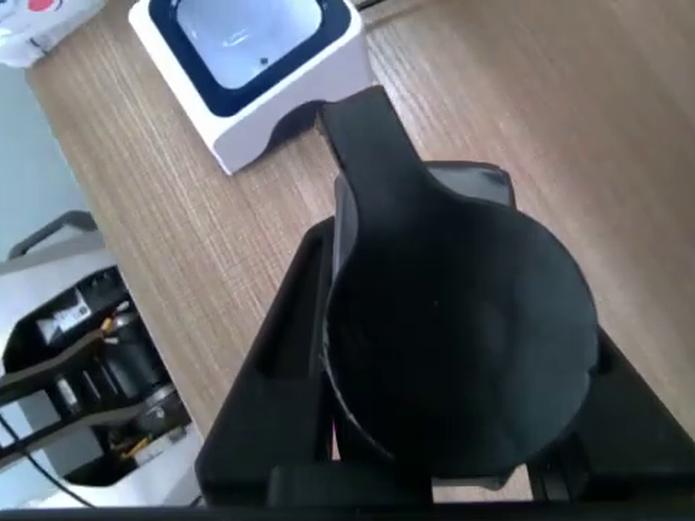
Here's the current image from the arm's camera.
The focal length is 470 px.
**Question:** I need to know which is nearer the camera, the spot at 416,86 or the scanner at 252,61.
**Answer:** The scanner at 252,61.

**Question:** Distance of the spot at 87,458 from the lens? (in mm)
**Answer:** 803 mm.

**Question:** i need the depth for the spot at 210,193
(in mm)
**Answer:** 300 mm.

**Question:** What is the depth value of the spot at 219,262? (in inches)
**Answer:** 11.6 in.

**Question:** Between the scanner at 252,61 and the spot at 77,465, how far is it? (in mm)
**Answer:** 817 mm.

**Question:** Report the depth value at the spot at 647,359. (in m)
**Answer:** 0.271 m.

